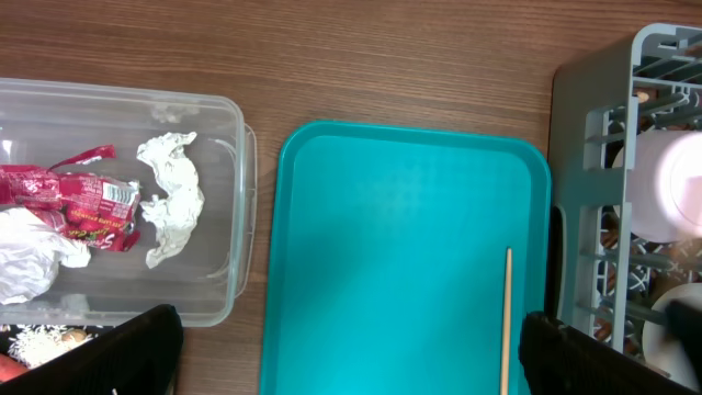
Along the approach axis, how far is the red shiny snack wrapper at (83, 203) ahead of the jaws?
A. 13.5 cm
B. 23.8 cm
B
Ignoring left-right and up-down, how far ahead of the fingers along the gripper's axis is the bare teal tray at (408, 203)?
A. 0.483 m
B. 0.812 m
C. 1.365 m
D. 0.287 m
D
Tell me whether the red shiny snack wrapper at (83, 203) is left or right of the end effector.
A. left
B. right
A
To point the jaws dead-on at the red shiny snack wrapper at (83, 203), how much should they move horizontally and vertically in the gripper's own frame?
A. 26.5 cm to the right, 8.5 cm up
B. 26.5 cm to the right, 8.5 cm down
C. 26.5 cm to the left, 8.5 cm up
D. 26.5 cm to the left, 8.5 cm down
D
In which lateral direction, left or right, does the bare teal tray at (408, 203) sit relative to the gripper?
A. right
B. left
A
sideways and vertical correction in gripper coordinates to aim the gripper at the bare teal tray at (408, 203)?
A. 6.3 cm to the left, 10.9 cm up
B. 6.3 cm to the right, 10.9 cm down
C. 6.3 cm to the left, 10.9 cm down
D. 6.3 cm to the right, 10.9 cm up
B
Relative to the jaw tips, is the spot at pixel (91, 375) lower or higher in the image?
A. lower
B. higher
A
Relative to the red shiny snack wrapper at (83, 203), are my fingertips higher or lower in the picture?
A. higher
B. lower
B
